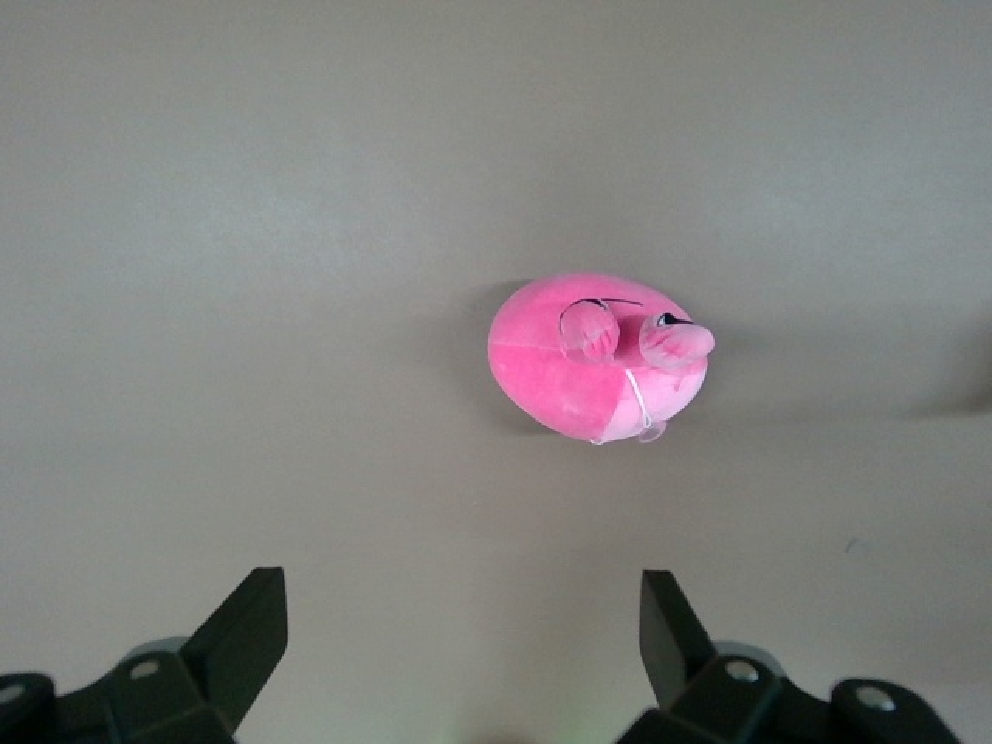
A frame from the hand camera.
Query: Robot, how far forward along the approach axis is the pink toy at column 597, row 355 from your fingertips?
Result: 27.4 centimeters.
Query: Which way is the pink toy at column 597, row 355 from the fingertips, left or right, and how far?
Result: Right: 7.9 centimeters.
